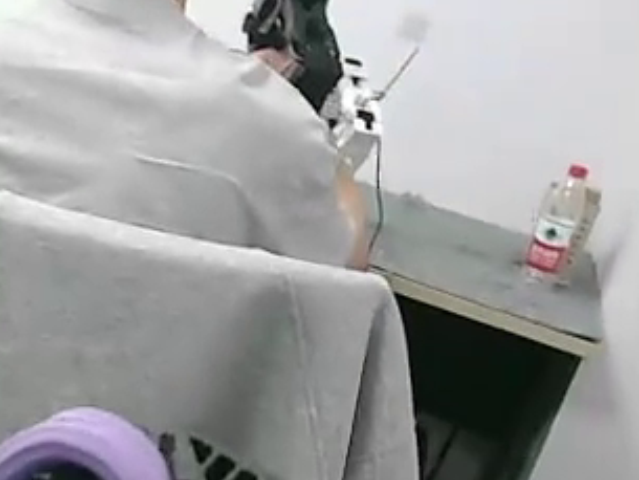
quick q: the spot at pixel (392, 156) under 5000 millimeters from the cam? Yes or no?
yes
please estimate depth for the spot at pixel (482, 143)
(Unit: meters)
Somewhere near 1.990 meters.
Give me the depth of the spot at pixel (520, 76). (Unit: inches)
77.0 inches, roughly.
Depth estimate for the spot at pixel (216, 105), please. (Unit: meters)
I'd estimate 0.763 meters.
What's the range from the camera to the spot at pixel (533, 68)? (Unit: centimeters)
194.8 centimeters from the camera.
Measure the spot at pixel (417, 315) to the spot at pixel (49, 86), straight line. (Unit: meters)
~1.035 meters
